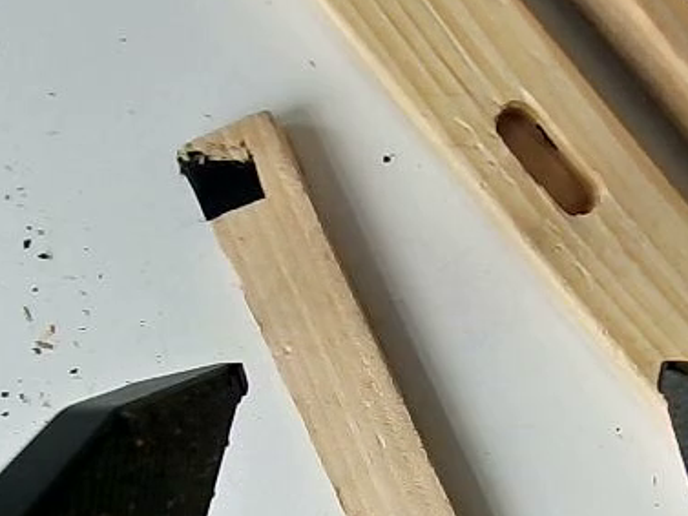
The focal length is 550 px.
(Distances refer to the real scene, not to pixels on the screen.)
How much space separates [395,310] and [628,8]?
99 mm

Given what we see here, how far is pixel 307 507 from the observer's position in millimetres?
141

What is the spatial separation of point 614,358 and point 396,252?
0.064 m

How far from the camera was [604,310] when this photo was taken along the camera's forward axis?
13.3 cm

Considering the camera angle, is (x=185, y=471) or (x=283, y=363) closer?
(x=185, y=471)

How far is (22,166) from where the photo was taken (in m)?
0.168

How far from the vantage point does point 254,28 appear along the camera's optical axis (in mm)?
164

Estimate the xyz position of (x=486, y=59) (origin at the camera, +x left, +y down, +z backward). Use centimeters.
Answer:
(-3.7, -5.1, -14.8)

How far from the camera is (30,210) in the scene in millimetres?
165

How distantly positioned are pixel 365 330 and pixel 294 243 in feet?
0.098

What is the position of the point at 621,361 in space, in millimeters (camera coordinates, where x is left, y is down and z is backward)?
(-71, 26, -132)

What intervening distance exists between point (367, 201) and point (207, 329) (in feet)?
0.177

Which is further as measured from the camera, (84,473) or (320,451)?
(320,451)

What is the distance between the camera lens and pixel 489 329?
14.2 cm

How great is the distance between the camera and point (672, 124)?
150 mm

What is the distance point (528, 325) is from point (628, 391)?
34mm

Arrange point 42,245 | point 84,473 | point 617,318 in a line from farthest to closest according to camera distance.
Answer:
point 42,245 > point 617,318 > point 84,473

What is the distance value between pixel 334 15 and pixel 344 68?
1.3 centimetres

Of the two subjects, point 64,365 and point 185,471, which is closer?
point 185,471

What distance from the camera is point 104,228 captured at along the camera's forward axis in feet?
0.528

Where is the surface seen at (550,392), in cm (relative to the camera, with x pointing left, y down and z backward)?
(-5.4, 3.5, -13.7)

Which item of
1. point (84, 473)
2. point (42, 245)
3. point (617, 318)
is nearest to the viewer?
point (84, 473)

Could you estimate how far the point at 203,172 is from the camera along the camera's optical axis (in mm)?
160
